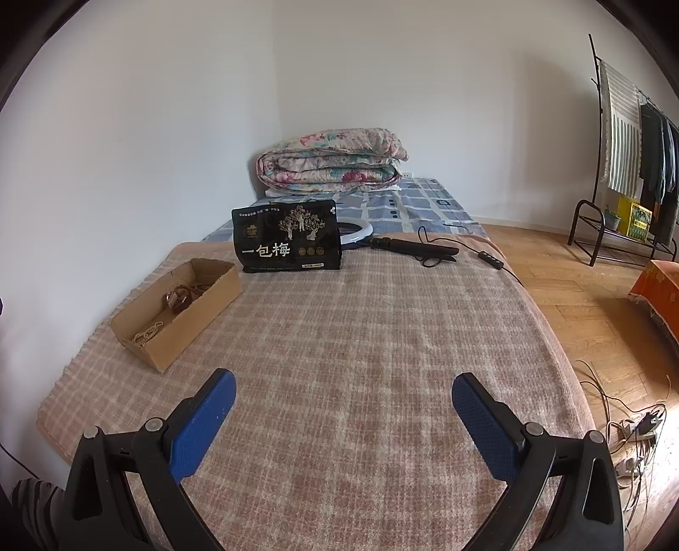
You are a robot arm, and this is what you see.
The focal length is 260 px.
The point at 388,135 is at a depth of 41.0 in.
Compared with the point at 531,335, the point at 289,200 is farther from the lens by 33.5 in.
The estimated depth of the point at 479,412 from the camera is 3.1 in.
